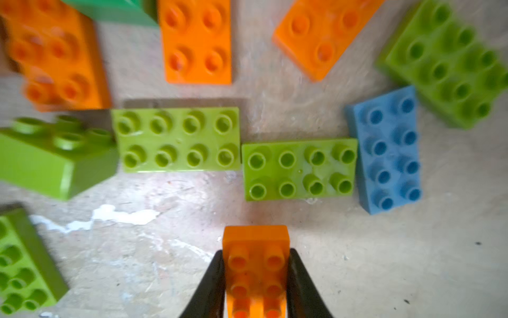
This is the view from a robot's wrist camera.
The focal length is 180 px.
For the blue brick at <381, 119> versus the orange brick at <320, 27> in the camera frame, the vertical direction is down.
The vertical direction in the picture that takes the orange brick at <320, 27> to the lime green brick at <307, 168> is down.
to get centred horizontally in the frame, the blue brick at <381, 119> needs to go left.
